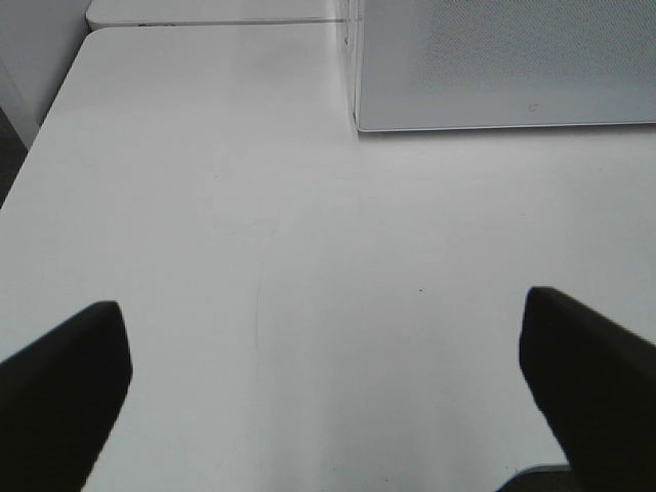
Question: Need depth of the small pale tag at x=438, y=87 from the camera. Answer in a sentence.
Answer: I can't tell, because I don't see any small pale tag.

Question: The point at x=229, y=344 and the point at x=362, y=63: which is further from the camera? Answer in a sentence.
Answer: It's the point at x=362, y=63.

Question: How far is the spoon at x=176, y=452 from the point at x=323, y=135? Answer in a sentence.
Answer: I don't see a spoon.

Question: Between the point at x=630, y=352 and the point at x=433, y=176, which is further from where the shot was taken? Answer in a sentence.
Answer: The point at x=433, y=176 is more distant.

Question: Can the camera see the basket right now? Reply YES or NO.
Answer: NO

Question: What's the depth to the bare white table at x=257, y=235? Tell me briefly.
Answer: Maybe 45.3 cm.

